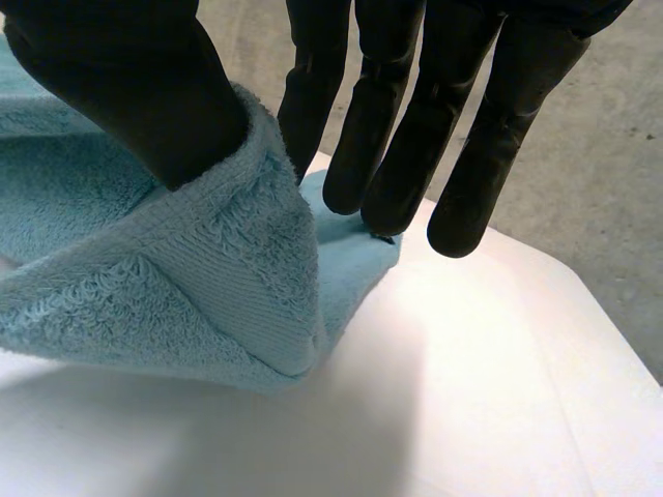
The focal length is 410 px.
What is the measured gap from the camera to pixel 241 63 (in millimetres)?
683

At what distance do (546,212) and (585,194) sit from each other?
0.059m

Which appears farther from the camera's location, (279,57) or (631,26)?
(279,57)

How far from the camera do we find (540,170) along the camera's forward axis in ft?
2.014

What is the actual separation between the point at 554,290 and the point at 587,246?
0.185 m

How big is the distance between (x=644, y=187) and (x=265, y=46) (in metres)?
0.616

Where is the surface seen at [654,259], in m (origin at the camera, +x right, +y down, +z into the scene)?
(0.494, 0.022, 0.612)

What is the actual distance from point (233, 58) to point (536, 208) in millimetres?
550

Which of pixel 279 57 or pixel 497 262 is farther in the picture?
pixel 279 57

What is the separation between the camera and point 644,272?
2.038 feet

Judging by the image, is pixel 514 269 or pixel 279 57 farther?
pixel 279 57

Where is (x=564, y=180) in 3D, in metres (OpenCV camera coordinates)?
(0.355, -0.097, 0.610)

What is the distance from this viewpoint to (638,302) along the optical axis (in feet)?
2.089

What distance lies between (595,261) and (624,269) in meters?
0.043

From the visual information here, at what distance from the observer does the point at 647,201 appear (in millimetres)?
590

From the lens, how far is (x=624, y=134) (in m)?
0.571

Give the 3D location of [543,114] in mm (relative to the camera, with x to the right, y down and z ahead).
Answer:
(313, -190, 589)

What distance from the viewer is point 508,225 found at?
652mm

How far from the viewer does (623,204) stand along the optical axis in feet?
1.965

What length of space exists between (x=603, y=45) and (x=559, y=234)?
26.9 centimetres

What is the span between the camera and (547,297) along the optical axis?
0.469m
